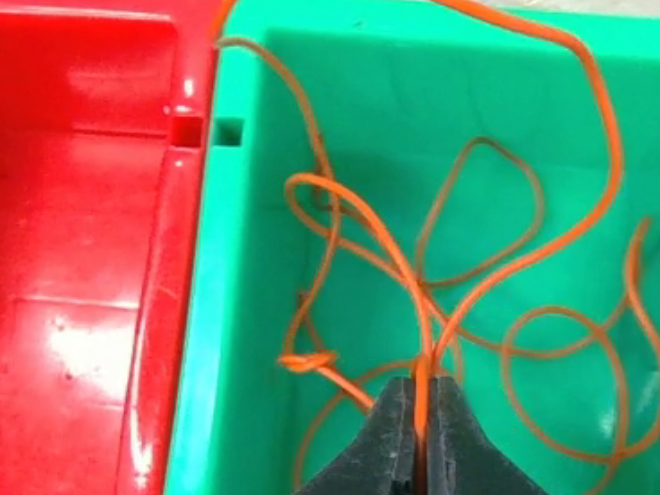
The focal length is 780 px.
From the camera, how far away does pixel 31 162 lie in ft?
0.881

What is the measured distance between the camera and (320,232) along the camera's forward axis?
0.237 meters

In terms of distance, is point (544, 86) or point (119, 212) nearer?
point (544, 86)

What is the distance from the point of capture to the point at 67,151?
267 millimetres

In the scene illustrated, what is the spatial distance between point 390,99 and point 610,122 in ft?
0.184

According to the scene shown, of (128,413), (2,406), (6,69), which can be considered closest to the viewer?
(128,413)

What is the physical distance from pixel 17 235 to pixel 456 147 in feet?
0.472

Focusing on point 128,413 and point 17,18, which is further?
point 17,18

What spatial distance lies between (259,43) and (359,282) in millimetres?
86

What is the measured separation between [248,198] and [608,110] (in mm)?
89

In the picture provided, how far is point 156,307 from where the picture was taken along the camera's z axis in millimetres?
173

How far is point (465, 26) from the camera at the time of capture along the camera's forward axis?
177 millimetres

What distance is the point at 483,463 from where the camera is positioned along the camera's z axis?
0.096m

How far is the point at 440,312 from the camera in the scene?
0.233m

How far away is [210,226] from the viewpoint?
174 mm

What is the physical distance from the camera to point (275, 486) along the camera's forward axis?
213 mm

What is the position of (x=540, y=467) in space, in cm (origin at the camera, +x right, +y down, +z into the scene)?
(6.3, 6.6, 22.3)

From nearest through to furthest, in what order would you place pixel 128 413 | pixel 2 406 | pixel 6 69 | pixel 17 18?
pixel 128 413, pixel 17 18, pixel 6 69, pixel 2 406

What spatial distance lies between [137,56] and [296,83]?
41 mm

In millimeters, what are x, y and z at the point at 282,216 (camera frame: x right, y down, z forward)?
(-11, -8, 203)

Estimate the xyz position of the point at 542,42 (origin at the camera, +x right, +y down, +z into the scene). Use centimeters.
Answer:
(4.8, -4.6, 17.3)

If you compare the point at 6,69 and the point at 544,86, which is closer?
the point at 544,86

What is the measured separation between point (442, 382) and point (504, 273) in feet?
0.330
